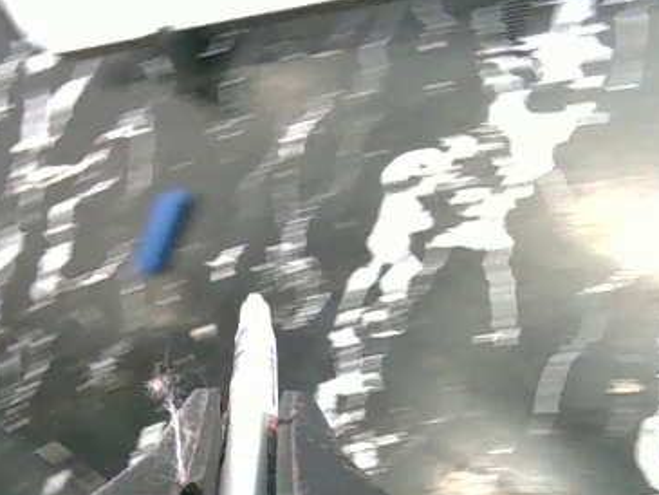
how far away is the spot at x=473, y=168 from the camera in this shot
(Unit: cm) 33.7 centimetres.
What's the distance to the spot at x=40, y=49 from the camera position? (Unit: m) 0.426 metres.
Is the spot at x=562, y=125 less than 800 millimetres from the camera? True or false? True.
